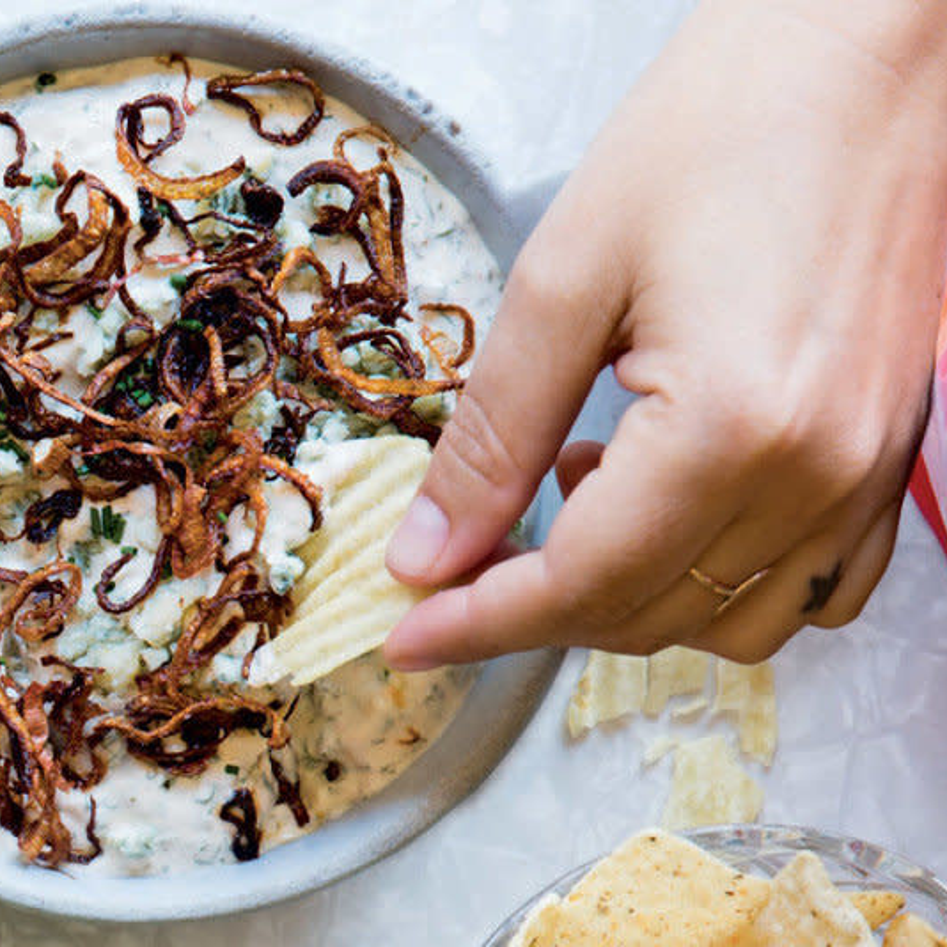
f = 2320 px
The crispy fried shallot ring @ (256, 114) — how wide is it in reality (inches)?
About 0.6 inches, judging by the image.
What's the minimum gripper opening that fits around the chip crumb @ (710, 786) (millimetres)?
Best guess: 20 millimetres.
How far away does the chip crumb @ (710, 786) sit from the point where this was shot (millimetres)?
Approximately 521 millimetres.
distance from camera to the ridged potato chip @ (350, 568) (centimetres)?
It's roughly 46.3 centimetres from the lens.
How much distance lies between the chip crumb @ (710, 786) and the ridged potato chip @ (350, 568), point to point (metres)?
Approximately 0.113 metres.
